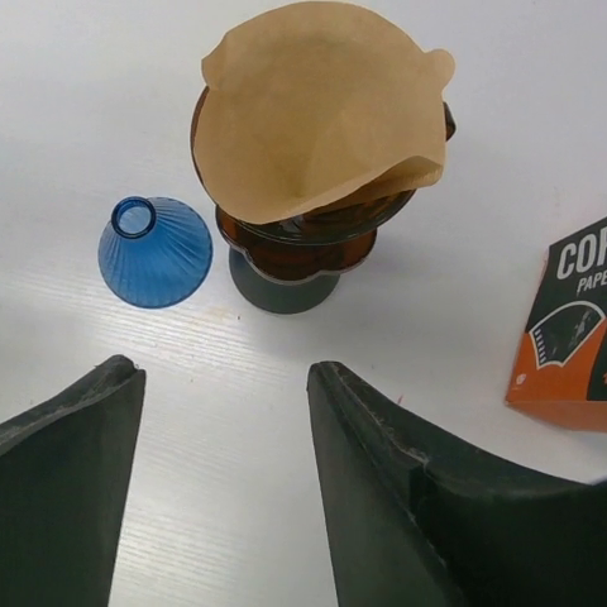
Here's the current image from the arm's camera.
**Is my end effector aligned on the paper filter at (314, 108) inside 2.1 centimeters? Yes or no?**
No

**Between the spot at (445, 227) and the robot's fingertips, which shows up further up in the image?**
The spot at (445, 227)

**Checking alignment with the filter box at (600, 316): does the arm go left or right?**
Right

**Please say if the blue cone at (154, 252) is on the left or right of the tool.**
Left

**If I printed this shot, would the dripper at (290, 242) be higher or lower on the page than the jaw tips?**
Higher

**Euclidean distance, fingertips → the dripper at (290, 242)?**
9.2 centimeters

